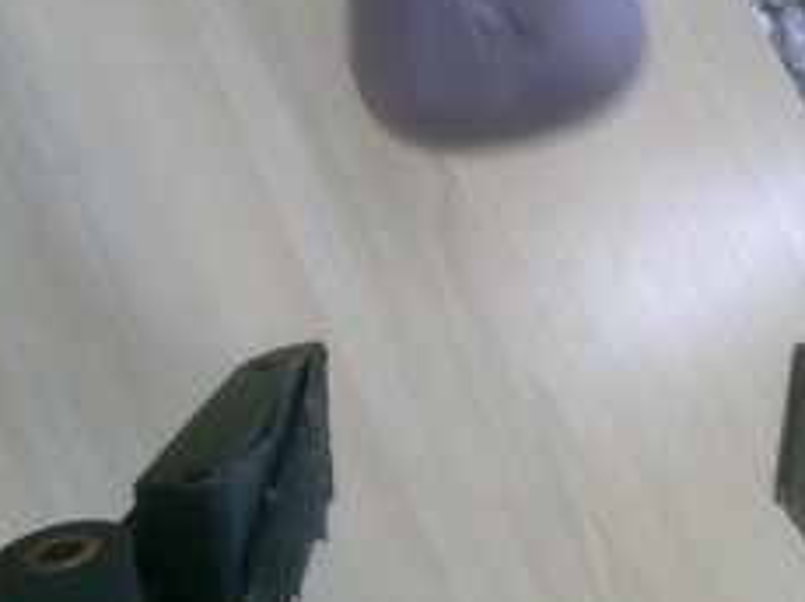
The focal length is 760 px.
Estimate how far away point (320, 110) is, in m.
0.246
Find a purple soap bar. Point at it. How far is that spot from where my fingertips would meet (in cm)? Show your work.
Where the fingertips would meet: pixel (545, 386), depth ~ 11.2 cm
Purple soap bar: pixel (498, 15), depth ~ 11.9 cm
Forward = object depth - fingertip depth = 11.9 - 11.2 = 0.7 cm
Right of the fingertips ~ -0.7 cm
Down from the fingertips ~ -5.8 cm
Straight-line distance = sqrt(forward**2 + right**2 + down**2) = sqrt(0.7**2 + (-0.7)**2 + (-5.8)**2) = 5.9 cm
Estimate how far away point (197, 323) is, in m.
0.195
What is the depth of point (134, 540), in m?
0.068
